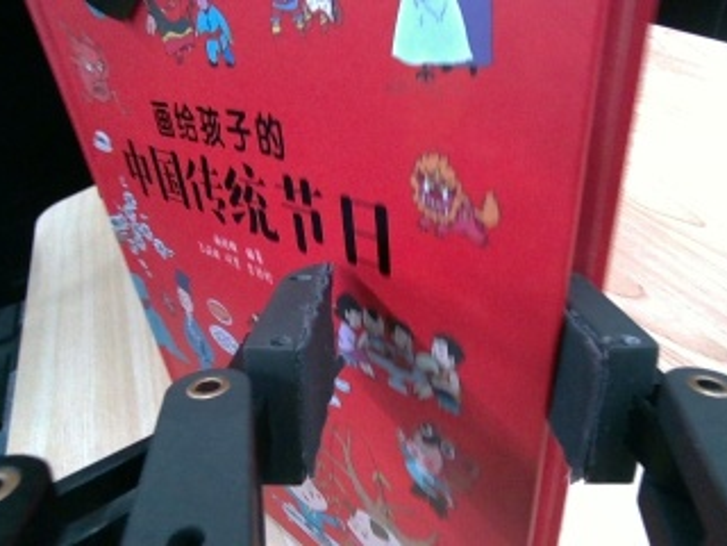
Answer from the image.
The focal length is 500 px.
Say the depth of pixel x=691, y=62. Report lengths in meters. Its depth is about 0.393 m.
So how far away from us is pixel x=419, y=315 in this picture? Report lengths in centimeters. It's roughly 9.4 cm from the lens.
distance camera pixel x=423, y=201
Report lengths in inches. Maybe 3.2 in.
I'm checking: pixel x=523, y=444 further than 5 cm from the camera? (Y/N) Y.
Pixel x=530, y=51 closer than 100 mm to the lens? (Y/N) Y.
